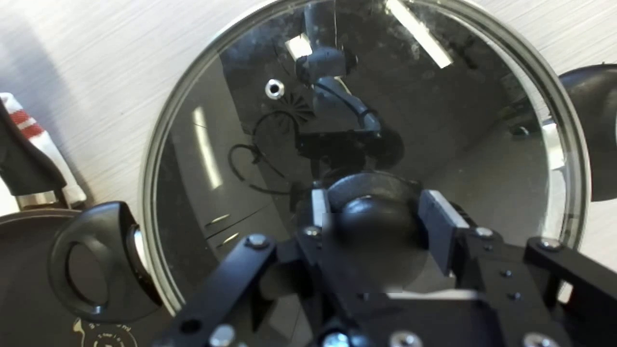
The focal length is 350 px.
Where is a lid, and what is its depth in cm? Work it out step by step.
Location: (418, 77)
Opposite edges: (145, 168), (569, 101)
Apparent size = √((569 − 145)² + (168 − 101)²) = 429 px
Real size ≈ 23.5 cm
Depth = focal length × real size / apparent size = 350 × 23.5 / 429 = 19.2 cm
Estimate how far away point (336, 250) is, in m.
0.114
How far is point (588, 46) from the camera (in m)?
0.315
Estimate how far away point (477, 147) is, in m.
0.192
